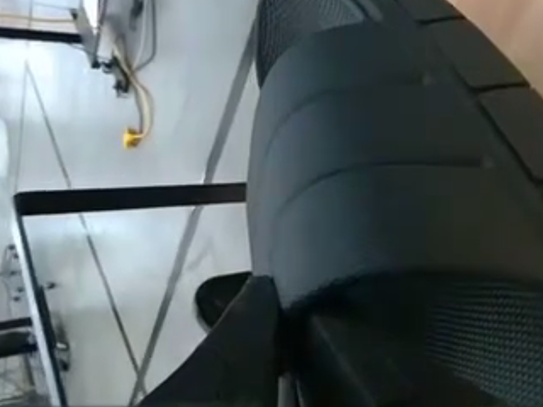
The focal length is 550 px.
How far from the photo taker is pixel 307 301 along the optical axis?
0.299 feet

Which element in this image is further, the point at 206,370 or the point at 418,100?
the point at 418,100

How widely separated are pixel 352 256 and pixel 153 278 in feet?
8.953

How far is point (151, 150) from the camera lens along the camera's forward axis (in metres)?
2.714

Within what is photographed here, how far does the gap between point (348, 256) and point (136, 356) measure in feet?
10.239

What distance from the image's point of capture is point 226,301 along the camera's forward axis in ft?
1.273

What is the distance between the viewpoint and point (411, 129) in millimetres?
113

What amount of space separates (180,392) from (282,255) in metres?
0.049

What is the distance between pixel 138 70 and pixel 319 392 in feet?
9.506

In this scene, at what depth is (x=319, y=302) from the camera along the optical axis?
0.091 m

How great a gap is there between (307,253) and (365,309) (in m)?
0.014

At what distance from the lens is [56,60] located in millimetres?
3814

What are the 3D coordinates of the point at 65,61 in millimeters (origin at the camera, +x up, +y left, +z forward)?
(972, 1418, 3696)

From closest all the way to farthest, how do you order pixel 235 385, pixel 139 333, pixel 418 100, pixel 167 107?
pixel 235 385 < pixel 418 100 < pixel 167 107 < pixel 139 333

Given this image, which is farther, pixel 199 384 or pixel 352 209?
pixel 352 209

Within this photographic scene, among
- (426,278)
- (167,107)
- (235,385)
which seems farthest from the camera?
(167,107)

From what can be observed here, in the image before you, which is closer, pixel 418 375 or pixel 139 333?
pixel 418 375

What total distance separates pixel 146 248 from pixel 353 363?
2805mm

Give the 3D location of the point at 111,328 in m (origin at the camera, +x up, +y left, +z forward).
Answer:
(-0.743, 0.957, 3.213)

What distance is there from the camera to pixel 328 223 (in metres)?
0.103

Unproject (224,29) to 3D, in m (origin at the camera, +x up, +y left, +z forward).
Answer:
(0.658, 0.179, 2.080)

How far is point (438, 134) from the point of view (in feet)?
0.369

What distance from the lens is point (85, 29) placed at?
3108 millimetres
